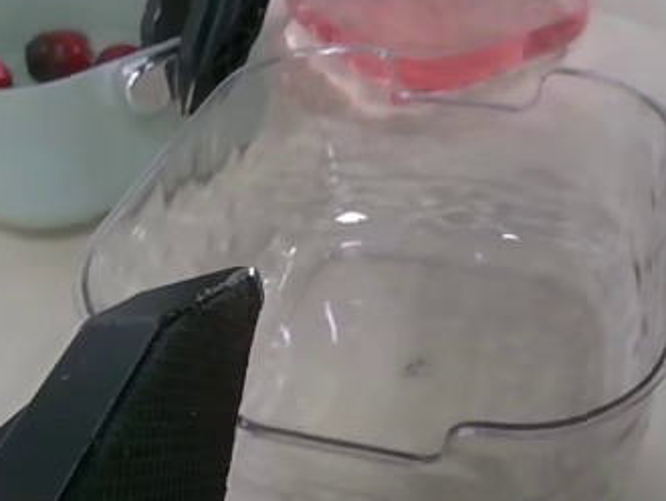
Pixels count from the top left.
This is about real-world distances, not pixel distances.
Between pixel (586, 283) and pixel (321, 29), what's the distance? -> 205 millimeters.
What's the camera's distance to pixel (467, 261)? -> 301 millimeters.
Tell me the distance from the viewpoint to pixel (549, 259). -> 297 millimeters.
